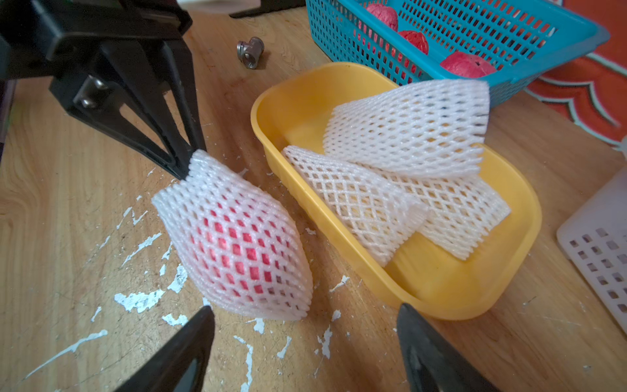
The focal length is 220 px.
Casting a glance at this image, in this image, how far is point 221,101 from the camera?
317 mm

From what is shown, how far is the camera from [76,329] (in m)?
0.17

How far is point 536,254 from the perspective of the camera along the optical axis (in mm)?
223

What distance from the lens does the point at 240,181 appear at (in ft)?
0.49

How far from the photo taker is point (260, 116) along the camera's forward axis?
8.69 inches

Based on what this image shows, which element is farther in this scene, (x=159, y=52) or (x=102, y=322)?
(x=102, y=322)

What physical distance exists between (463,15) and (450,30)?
0.083ft

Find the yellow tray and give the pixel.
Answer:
(441, 298)

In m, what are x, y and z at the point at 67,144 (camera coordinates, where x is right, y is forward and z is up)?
(-0.285, 0.261, 0.052)

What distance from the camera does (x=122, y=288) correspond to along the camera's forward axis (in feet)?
0.61

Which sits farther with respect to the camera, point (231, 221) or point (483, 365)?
point (483, 365)

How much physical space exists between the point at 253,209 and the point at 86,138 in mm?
277

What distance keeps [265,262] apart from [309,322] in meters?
0.08

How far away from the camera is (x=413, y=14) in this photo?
0.43 meters

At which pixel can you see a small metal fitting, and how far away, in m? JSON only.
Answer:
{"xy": [250, 52], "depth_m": 0.345}

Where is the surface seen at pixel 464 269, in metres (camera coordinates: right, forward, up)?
(0.142, 0.198, -0.066)

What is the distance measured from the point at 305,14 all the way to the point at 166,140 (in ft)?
1.53

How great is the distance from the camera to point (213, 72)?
1.153 ft

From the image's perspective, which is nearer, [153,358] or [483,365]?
[153,358]
